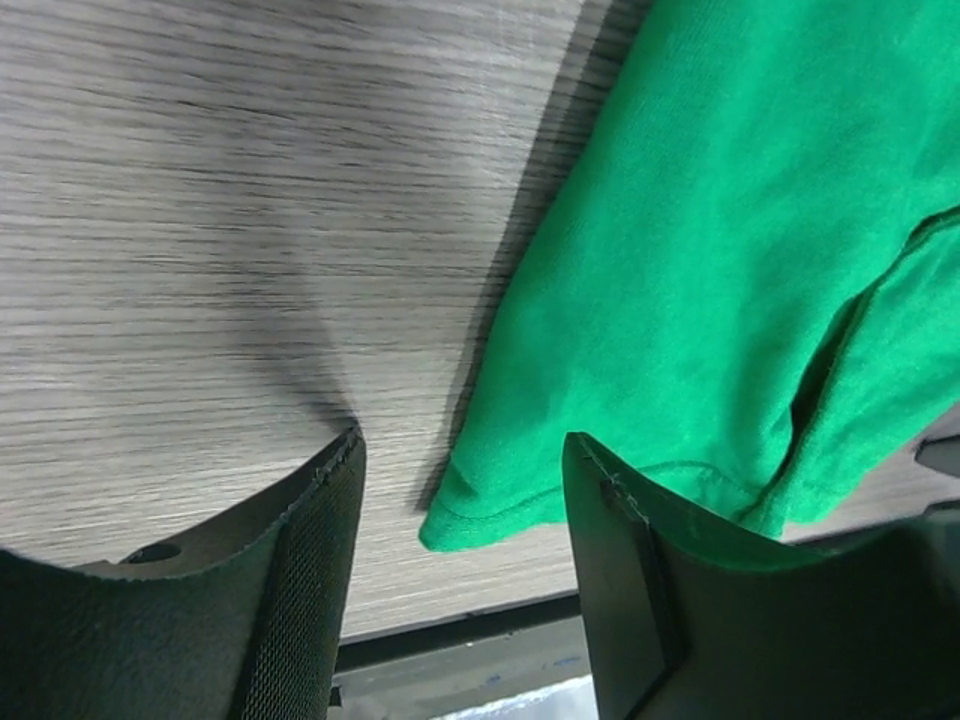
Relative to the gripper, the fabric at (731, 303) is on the right.
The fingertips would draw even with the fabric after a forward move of 2.4 centimeters.
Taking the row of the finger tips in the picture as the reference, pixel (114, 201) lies above it.
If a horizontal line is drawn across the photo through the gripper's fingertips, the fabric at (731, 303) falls above it.
